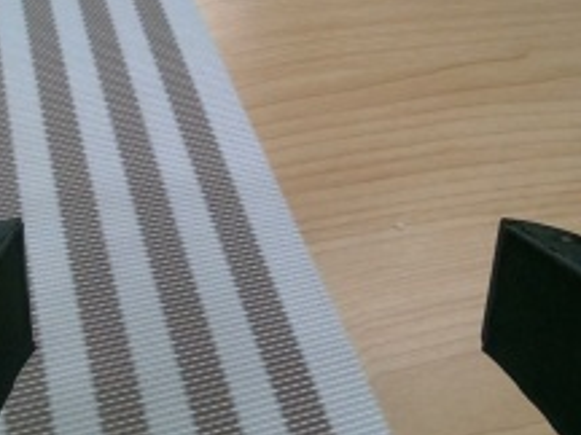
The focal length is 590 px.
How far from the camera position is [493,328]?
10.3 cm

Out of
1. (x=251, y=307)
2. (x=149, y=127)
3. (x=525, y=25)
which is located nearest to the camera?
(x=251, y=307)

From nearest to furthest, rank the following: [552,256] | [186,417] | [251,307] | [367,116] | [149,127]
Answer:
[552,256] → [186,417] → [251,307] → [149,127] → [367,116]

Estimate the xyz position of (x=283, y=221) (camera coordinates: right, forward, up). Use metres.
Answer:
(-0.003, 0.189, -0.001)

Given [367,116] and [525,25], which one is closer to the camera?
[367,116]

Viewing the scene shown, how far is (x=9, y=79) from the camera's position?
0.200 m

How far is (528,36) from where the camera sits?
0.917ft

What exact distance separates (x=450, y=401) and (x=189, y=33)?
16.6 cm

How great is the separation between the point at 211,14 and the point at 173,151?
0.262 ft

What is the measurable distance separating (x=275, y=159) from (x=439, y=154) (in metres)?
0.062

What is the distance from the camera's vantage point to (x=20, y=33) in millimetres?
214

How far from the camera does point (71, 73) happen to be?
0.207 meters

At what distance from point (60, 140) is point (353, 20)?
0.463 ft

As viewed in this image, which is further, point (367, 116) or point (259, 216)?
point (367, 116)

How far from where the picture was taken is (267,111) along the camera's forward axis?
218 millimetres

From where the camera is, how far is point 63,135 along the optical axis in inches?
7.48

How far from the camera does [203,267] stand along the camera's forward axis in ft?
0.567

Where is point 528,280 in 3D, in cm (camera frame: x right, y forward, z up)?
(3.6, 9.4, -1.0)

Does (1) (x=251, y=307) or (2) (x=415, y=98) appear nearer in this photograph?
(1) (x=251, y=307)

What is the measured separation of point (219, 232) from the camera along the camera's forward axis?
0.181 meters

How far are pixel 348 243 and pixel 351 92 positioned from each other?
7.1 centimetres

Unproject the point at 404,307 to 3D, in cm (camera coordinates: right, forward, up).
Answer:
(3.3, 18.1, -2.7)
